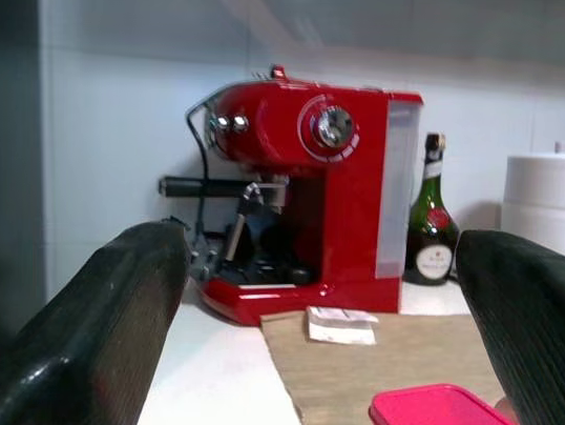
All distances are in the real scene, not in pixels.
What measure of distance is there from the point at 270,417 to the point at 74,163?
1.515 feet

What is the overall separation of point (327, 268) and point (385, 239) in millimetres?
82

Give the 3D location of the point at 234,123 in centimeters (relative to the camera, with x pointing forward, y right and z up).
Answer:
(47.3, -5.2, 9.8)

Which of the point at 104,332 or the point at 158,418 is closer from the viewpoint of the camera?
the point at 104,332

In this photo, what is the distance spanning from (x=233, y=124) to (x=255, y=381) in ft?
0.869

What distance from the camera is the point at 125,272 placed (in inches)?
2.80

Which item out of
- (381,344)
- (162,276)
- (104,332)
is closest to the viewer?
(104,332)

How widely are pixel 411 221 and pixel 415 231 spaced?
0.75 inches

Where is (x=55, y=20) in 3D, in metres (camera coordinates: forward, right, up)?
(0.580, -0.312, 0.263)

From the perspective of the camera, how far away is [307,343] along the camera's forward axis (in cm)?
43.9

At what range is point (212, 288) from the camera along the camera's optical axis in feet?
1.659

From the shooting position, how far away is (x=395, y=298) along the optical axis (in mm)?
529

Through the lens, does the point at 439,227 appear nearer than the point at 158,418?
No

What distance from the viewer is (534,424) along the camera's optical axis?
0.072 m

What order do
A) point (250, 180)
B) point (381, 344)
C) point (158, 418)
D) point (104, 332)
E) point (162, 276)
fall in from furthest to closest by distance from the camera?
point (250, 180) → point (381, 344) → point (158, 418) → point (162, 276) → point (104, 332)

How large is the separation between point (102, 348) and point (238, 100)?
1.445 ft

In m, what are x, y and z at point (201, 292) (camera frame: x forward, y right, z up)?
(0.524, -0.098, -0.098)

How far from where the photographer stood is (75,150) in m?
0.606

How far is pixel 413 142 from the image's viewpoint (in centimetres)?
52.0

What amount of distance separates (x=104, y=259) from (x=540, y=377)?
75mm

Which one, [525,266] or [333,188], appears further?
[333,188]

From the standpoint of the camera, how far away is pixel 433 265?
65.0cm

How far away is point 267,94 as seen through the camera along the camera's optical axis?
0.461 m
